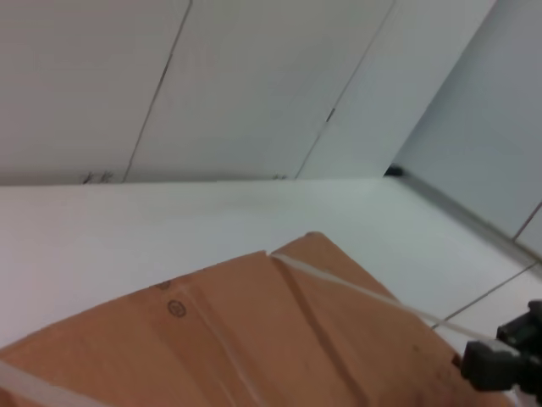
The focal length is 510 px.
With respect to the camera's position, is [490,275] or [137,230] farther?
[490,275]

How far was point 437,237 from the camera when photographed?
110.8cm

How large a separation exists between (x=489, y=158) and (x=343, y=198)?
0.40 m

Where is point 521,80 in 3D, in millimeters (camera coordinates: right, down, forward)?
(571, -281, 1163)

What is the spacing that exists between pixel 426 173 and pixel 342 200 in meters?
0.37

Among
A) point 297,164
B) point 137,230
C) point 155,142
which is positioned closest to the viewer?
point 137,230

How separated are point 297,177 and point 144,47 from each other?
48.0 centimetres

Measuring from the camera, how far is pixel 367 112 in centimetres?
107.5

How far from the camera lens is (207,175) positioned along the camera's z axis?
34.52 inches

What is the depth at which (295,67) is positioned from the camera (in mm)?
844

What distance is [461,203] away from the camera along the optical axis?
1270 millimetres

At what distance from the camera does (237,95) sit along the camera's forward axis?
0.80 meters

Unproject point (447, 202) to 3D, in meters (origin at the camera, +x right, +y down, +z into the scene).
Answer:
(0.465, -0.009, 1.325)

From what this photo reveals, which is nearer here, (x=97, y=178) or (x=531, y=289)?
(x=97, y=178)

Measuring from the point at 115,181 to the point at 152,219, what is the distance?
108 mm

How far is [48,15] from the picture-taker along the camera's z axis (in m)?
0.56

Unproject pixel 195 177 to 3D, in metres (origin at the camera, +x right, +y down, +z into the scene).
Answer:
(-0.117, -0.047, 0.862)

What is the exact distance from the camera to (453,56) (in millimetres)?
1177

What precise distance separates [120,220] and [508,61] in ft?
3.15

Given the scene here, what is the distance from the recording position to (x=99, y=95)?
655mm

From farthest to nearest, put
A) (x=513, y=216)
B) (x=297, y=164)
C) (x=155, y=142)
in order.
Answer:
(x=513, y=216) > (x=297, y=164) > (x=155, y=142)

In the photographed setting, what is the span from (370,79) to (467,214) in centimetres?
49.4

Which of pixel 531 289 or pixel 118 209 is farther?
pixel 531 289
